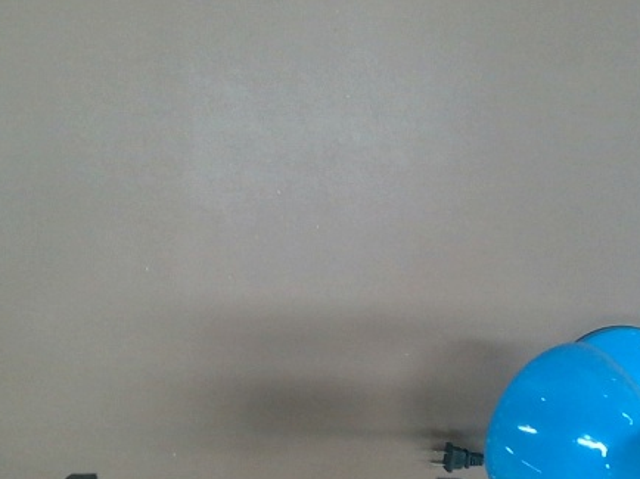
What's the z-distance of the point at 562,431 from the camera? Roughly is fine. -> Roughly 33 cm
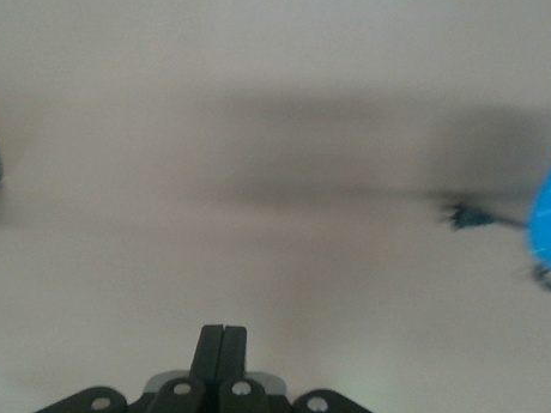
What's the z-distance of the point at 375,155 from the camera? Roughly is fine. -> Roughly 49 cm
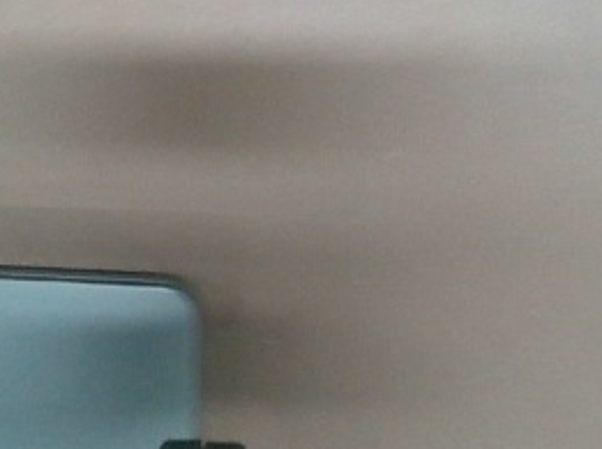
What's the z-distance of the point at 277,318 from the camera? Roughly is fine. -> Roughly 27 cm
